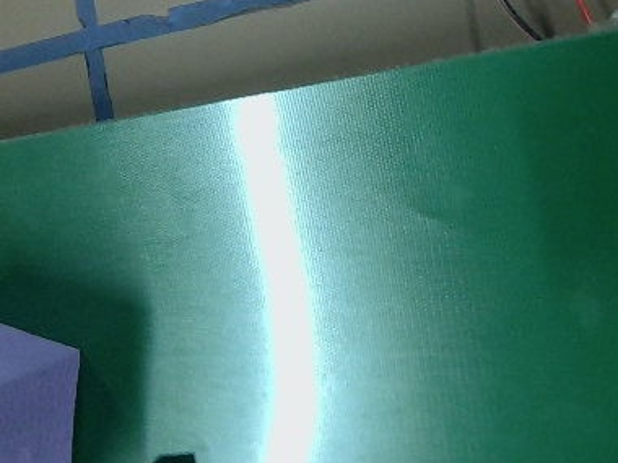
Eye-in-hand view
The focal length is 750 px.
farther target (the point at 12,439, the point at 98,75):
the point at 98,75
distance from the point at 599,325 to the point at 314,202:
84 mm
the point at 599,325 camera range:
186 mm
point-to-point distance the point at 392,302–the point at 98,75:
187 mm
